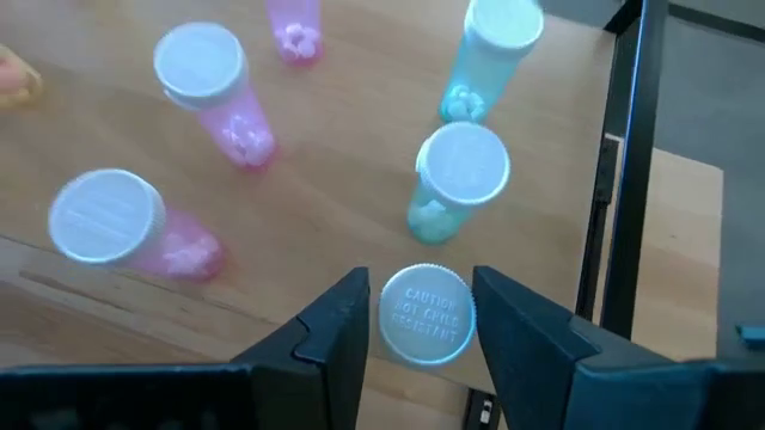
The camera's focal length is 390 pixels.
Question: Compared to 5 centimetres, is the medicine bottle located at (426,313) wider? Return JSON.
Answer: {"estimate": false}

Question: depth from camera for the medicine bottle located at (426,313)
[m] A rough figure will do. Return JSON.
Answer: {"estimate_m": 0.10}

